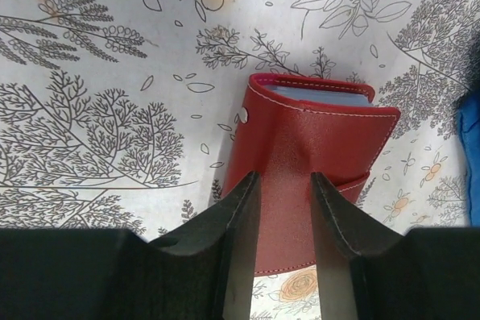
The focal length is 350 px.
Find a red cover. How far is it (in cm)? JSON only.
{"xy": [300, 138], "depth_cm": 14.3}
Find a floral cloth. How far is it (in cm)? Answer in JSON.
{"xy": [115, 30], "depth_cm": 12.0}
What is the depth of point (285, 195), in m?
0.157
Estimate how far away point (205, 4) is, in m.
0.128
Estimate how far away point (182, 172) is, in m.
0.165
